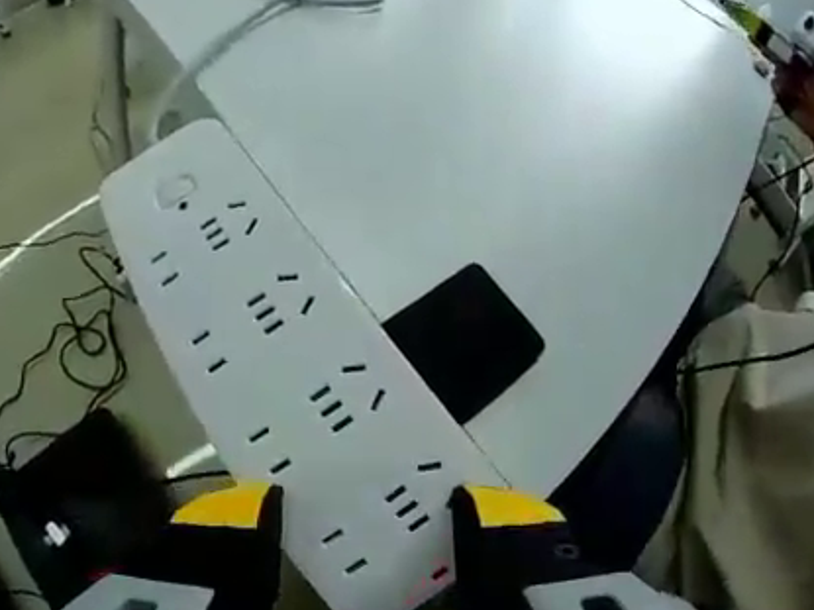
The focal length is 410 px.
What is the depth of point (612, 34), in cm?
34.6
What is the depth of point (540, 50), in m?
0.28
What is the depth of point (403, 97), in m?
0.23
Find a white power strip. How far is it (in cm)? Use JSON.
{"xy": [285, 359], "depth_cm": 14.0}
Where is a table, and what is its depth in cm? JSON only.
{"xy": [528, 102], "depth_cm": 24.0}
